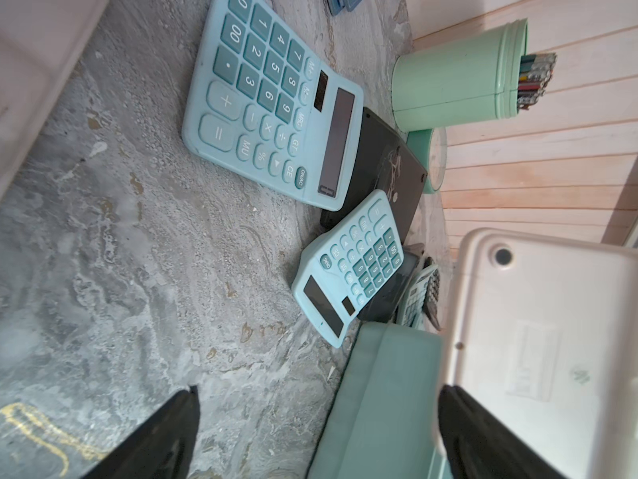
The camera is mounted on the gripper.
### Which is nearer to us in this shot, the spot at x=256, y=189 or the spot at x=210, y=26?
spot at x=210, y=26

### Find the distance between the spot at x=612, y=170 and the camera. Use cm.
51.1

### dist the spot at x=63, y=301 to the spot at x=612, y=170 in cm?
79.8

### How far does the camera sit from the spot at x=63, y=301 in cm?
13.7

